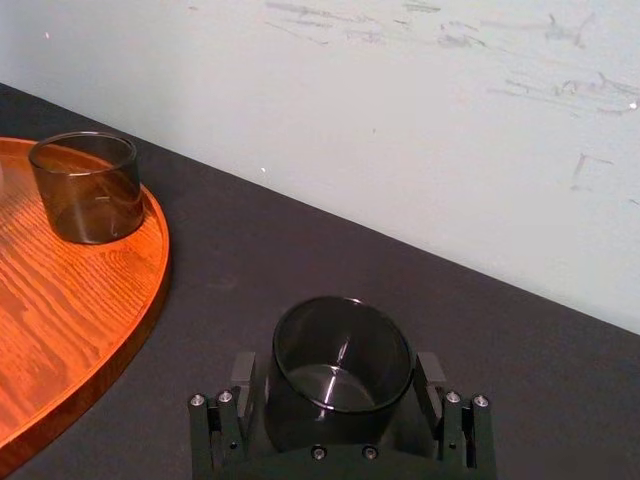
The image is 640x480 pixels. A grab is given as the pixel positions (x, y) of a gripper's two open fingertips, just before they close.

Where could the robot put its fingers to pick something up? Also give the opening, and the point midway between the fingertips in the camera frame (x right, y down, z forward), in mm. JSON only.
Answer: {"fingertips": [[19, 194], [154, 181]], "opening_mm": 89, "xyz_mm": [-172, -44, 291]}

